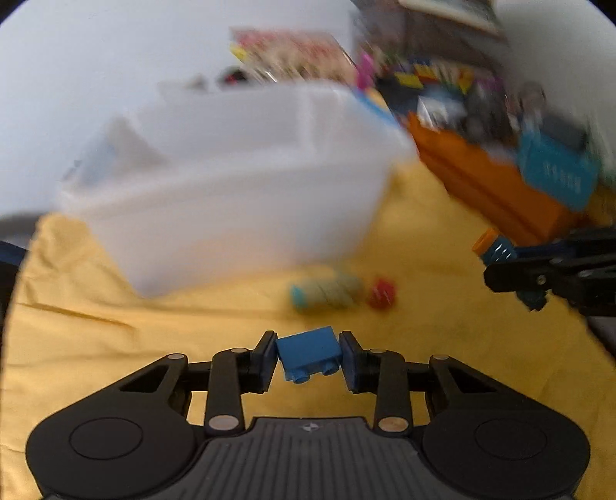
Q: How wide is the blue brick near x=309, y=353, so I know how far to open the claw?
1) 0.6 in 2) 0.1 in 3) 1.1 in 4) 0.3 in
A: 3)
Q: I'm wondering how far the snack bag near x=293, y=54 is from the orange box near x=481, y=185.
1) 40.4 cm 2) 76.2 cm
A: 1)
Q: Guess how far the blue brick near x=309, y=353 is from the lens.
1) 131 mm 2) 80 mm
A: 1)
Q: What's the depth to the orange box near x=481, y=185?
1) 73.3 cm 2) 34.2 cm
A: 2)
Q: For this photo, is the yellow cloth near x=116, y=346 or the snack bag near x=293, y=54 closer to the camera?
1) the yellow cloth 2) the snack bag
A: 1)
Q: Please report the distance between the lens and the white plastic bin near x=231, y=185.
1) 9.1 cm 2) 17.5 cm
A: 2)
